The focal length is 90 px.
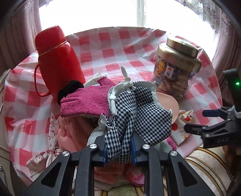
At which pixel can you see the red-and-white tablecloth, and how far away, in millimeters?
[117, 49], 426 millimeters

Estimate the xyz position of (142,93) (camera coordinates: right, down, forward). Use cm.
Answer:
(3.8, -1.6, 14.1)

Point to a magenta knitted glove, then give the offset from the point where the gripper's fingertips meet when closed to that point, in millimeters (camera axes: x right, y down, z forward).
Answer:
[84,102], offset (-52, -37, 5)

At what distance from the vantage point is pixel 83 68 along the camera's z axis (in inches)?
15.22

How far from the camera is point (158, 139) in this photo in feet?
0.388

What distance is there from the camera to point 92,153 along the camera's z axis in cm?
6.9

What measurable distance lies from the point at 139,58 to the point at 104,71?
0.201 metres

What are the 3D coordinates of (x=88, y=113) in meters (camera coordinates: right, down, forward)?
(-0.043, 0.014, 0.127)

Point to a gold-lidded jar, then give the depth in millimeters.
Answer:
(174, 72), 191 millimeters

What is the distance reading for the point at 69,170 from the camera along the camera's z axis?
53mm

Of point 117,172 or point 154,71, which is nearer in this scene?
point 117,172

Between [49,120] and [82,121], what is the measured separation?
172 mm

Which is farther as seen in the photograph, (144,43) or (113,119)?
(144,43)

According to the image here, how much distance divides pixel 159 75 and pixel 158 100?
126 millimetres

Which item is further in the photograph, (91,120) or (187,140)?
(187,140)

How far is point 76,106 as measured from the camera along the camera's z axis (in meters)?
0.124

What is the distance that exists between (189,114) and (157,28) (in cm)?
58.2

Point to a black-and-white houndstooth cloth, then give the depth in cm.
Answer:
[135,113], 12.1 cm

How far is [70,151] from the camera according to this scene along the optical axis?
12.7cm

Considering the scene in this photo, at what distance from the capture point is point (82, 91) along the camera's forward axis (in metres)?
0.164

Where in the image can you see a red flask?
[58,60]

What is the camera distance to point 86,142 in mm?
135
